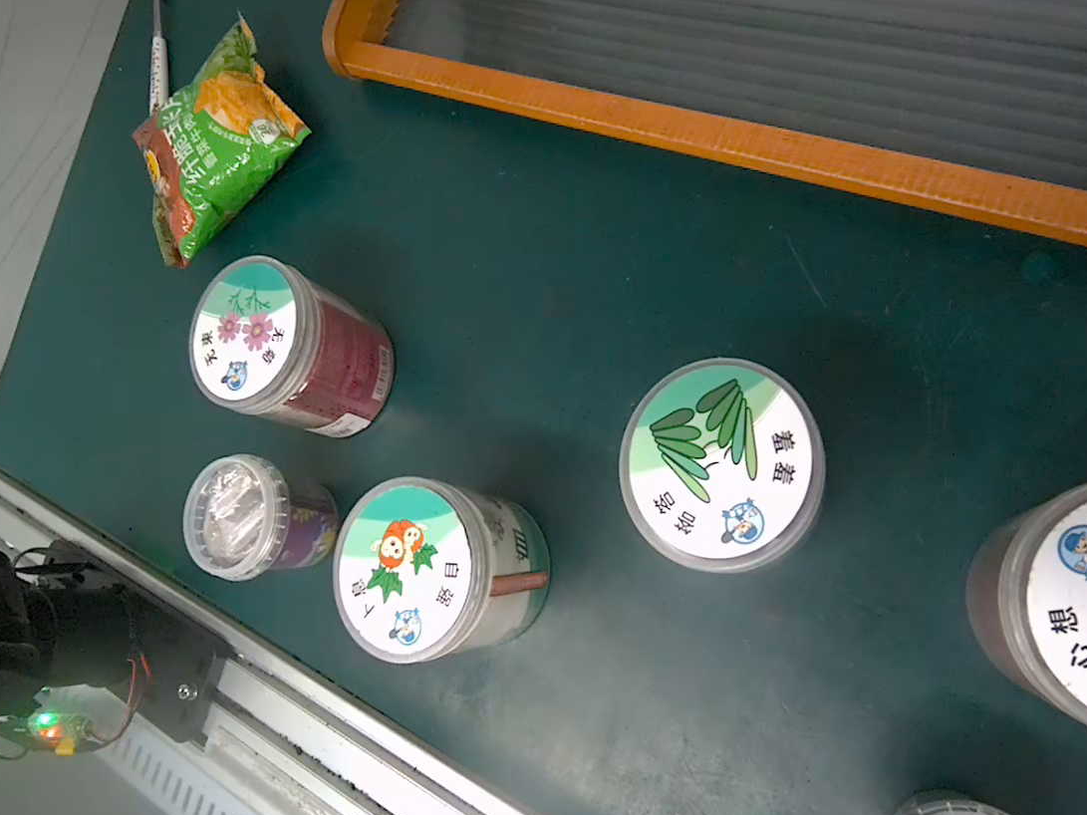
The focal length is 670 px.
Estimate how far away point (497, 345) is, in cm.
42.4
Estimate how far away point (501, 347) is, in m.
0.423
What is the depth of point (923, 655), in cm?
31.9
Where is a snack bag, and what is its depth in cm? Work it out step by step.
Location: (220, 137)
Edges: (165, 105), (257, 190)
Span in the image = √((257 - 165)² + (190 - 105)²) = 125 px
True span ≈ 9.7 cm
Depth = focal length × true span / span in the image = 670 × 9.7 / 125 = 52.0 cm
